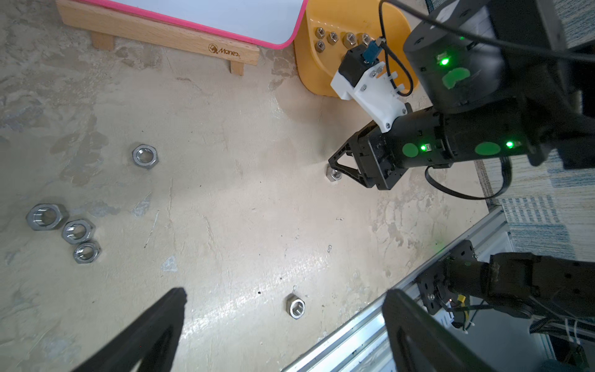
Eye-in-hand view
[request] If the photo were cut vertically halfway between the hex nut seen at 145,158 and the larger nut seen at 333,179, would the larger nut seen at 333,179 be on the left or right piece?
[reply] right
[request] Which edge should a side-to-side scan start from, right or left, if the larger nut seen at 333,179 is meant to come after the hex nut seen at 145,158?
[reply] left
